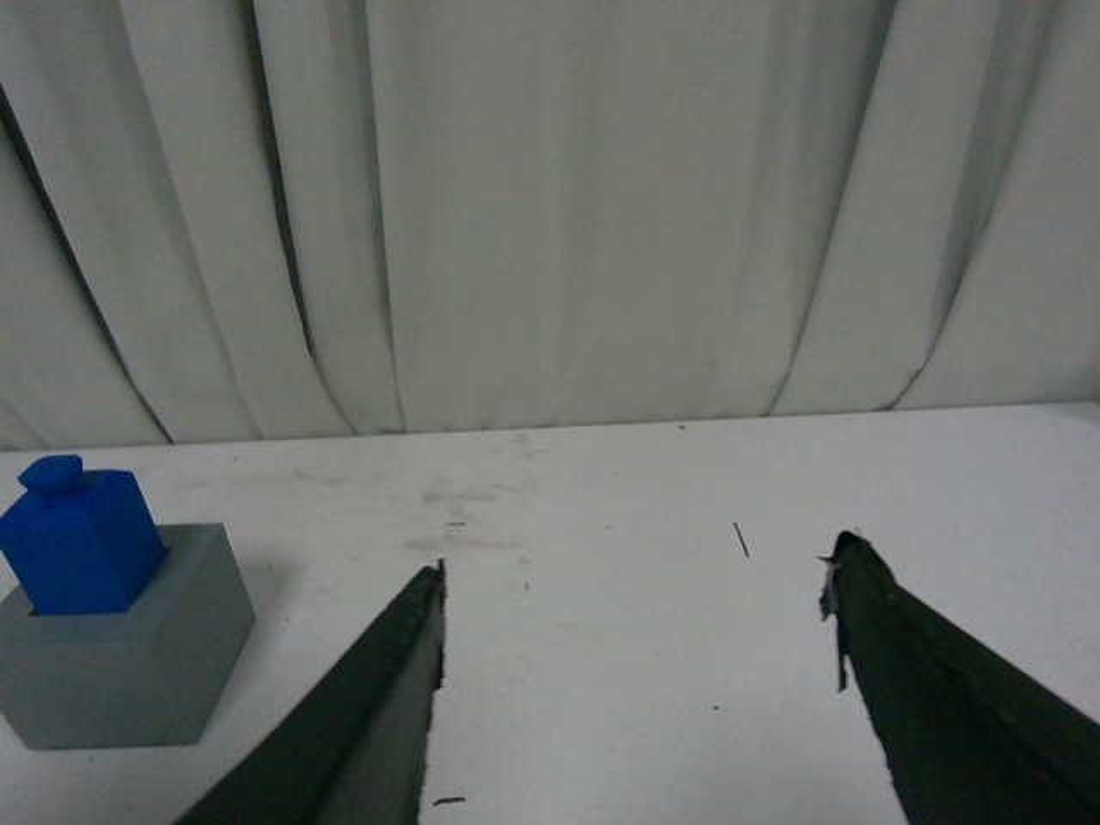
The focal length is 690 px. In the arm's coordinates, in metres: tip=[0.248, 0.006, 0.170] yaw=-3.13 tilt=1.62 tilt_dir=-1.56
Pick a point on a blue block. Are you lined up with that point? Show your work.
Blue block: at (81, 545)
Going straight down, the gripper lands: below the image
Gap right in the image ≈ -0.232 m
Gap up in the image ≈ 0.175 m
Image right, in the arm's axes = (cos(yaw), sin(yaw)) = (cos(-3.13), sin(-3.13)) = (-1.000, -0.012)
Image up, in the arm's axes = (-sin(yaw), cos(yaw)) = (0.012, -1.000)
Move = gap right * image right + gap up * image up = -0.232 * (-1.000, -0.012) + 0.175 * (0.012, -1.000) = (0.234, -0.172) m
New position = tip + move = (0.248, 0.006) + (0.234, -0.172) = (0.482, -0.166) m
Length of the move = sqrt(0.234^2 + (-0.172)^2) = 0.290 m
Lined up (within 0.02 m)? 0.290 >= 0.02, so no
